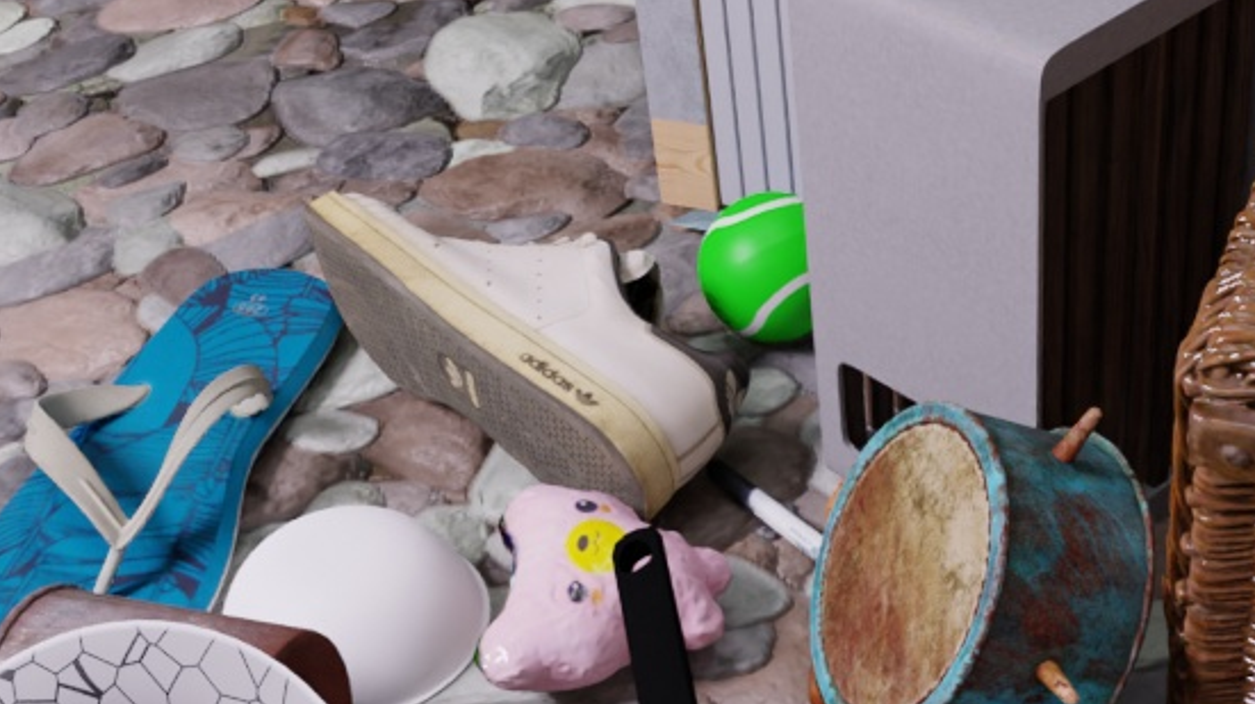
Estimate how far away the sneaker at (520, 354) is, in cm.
89.2
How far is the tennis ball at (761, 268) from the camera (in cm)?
91.5
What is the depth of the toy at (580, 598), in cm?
78.5
